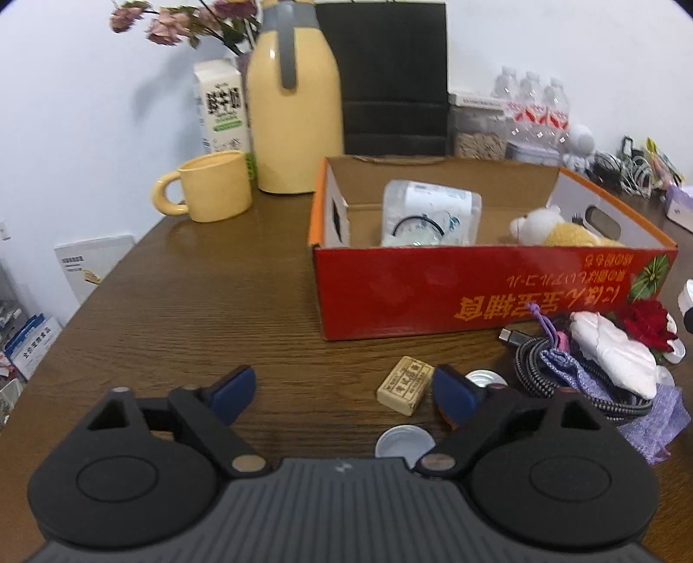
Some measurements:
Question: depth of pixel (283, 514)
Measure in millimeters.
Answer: 45 millimeters

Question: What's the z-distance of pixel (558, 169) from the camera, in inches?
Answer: 13.9 inches

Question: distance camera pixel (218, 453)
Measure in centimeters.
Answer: 6.2 centimeters

